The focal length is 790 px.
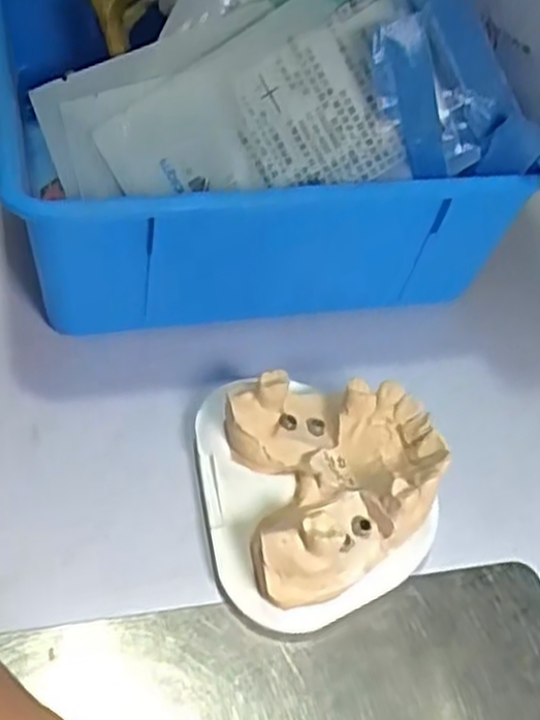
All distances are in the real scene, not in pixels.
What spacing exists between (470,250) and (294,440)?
9.3 centimetres

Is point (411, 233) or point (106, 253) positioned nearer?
point (106, 253)

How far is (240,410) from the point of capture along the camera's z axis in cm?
22.0

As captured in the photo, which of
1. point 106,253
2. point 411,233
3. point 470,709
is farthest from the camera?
point 411,233

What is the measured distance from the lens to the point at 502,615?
22.1 cm

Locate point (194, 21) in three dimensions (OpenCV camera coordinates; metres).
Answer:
(-0.023, -0.104, 0.242)

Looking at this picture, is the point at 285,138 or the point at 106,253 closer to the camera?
the point at 106,253

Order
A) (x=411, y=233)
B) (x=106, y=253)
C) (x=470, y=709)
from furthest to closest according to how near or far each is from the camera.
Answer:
1. (x=411, y=233)
2. (x=106, y=253)
3. (x=470, y=709)

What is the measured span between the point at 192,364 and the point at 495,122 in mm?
118

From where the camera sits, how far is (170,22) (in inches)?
9.56

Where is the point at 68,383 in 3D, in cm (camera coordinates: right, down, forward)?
(-6.4, 0.8, 24.8)

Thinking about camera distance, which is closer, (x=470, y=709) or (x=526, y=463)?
(x=470, y=709)

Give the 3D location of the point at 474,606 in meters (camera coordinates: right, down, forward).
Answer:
(0.056, 0.068, 0.221)

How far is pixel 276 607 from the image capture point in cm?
20.7

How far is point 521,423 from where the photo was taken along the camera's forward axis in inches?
10.47

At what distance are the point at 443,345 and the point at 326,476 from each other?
0.085 m

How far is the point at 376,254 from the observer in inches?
10.01

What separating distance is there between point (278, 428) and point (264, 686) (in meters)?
0.068

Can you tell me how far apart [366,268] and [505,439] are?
71 mm

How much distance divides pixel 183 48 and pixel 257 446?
0.124m

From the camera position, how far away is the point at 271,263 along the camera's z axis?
0.248m

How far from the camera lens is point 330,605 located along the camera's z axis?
207mm

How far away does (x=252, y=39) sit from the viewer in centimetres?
24.0
